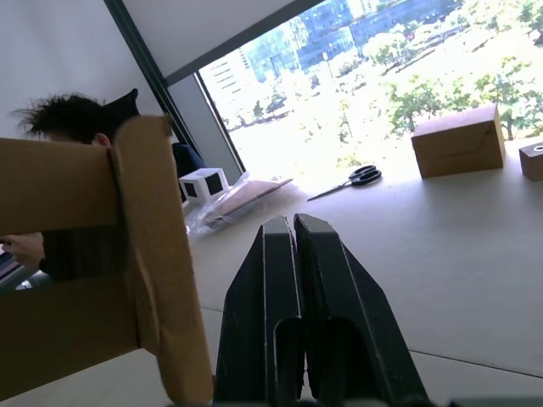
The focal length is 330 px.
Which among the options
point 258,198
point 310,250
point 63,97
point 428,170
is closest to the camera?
point 310,250

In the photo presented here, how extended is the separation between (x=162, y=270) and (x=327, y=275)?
0.147 feet

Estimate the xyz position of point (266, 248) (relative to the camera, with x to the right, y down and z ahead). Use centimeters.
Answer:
(-0.1, 1.1, 7.6)

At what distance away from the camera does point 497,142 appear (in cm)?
39.4

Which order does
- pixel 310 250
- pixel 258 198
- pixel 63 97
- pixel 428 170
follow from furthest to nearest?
pixel 63 97, pixel 258 198, pixel 428 170, pixel 310 250

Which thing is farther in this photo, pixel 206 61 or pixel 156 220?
pixel 206 61

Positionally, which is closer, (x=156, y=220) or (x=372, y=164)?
(x=156, y=220)

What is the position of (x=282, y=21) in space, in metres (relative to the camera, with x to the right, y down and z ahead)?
(0.029, -0.378, 0.691)

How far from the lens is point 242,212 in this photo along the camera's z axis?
626mm

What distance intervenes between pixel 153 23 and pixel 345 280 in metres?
0.910

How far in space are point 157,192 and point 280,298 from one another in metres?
0.048

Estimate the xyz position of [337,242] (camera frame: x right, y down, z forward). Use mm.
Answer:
(15, 9, 76)

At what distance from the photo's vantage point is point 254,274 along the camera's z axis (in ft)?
0.233

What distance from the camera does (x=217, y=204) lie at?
0.653 m

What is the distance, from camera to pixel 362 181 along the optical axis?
54.0 centimetres

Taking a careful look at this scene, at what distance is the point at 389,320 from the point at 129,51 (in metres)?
0.956

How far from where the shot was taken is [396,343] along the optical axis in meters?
0.060

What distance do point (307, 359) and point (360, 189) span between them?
48.7cm

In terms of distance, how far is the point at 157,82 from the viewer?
84.6 centimetres

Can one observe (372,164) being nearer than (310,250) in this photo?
No

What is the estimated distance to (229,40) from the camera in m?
0.762

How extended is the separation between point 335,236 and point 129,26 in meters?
0.927

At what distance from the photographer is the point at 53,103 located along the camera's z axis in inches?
32.00
